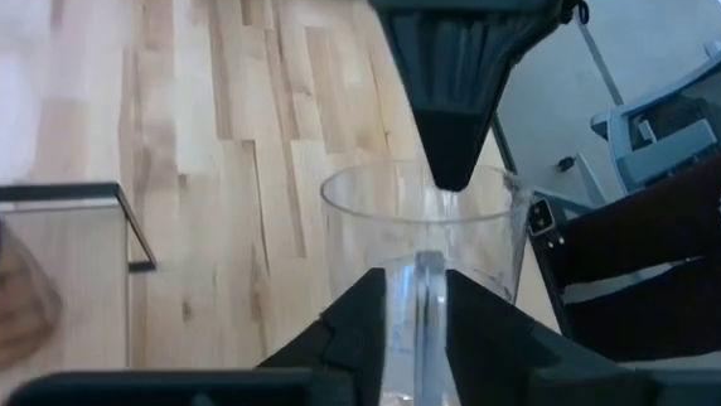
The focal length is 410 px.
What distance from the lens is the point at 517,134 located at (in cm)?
174.7

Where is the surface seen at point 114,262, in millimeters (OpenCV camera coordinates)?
(-164, 40, 275)

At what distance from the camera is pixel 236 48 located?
1.841ft

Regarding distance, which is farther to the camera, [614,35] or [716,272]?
[614,35]

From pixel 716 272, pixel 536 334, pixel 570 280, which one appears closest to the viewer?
pixel 536 334

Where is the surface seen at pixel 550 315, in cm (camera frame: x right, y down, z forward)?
(25.2, 15.0, 52.7)

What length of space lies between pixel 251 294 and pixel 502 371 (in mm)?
401

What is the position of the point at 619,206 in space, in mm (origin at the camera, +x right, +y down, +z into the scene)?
(684, 8, 1044)

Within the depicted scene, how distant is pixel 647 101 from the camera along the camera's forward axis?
48.34 inches

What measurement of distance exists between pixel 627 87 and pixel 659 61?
45.8 centimetres

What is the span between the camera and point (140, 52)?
1.696 feet

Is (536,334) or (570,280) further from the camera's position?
(570,280)

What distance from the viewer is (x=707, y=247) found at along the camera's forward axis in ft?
2.832

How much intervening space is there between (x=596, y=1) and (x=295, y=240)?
274.7cm

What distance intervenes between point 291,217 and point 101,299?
24.0 cm

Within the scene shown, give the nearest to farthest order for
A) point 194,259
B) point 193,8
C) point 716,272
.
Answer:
point 194,259, point 193,8, point 716,272

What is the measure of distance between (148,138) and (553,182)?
5.264 feet

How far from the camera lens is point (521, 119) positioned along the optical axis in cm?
179.1

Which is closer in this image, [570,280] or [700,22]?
[570,280]

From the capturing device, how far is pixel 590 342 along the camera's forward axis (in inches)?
44.42

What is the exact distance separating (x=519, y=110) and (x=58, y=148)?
175.7 cm

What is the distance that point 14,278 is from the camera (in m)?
0.177

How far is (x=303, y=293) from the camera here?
45.0 cm
